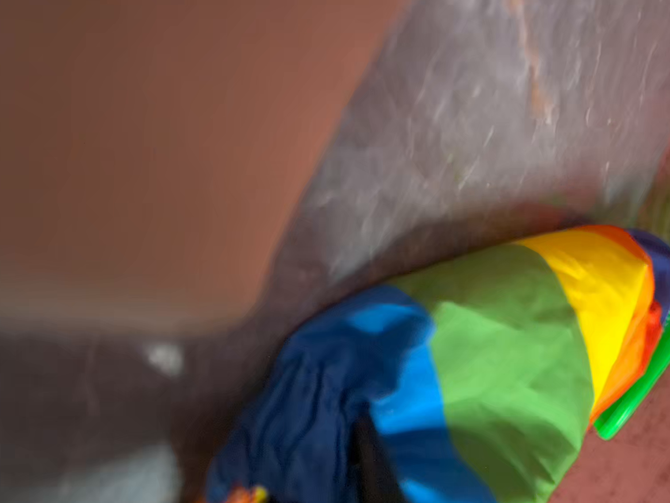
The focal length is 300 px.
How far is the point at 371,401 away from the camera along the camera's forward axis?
0.078 metres

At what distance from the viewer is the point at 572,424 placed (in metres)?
0.116

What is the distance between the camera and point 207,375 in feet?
0.235

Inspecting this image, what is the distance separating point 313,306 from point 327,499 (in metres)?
0.041

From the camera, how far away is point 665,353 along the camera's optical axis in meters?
0.316

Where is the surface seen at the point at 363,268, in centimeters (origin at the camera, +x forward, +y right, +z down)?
(9.2, 0.9, 0.5)

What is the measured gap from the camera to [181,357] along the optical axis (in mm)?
65

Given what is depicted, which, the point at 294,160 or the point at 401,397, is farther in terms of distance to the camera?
the point at 401,397

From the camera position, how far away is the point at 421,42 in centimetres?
7.0

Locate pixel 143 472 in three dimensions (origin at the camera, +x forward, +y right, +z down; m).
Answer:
(0.072, -0.046, 0.050)

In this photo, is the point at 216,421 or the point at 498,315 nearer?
the point at 216,421

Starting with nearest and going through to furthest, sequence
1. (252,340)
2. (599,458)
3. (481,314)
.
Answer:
(252,340), (481,314), (599,458)

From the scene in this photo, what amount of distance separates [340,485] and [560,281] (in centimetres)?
11.3

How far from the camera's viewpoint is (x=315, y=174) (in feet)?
0.220

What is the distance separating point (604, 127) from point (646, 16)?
50 millimetres

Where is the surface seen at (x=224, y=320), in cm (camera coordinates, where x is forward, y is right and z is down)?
(6.8, -2.5, 1.5)

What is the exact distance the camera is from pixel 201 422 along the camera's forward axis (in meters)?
0.076

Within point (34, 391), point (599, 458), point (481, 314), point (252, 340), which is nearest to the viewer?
point (34, 391)

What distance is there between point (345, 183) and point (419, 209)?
35mm

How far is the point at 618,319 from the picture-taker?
13.6 cm

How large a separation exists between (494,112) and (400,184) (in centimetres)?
4.6

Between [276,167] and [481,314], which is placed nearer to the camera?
[276,167]

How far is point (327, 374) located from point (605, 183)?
0.286m
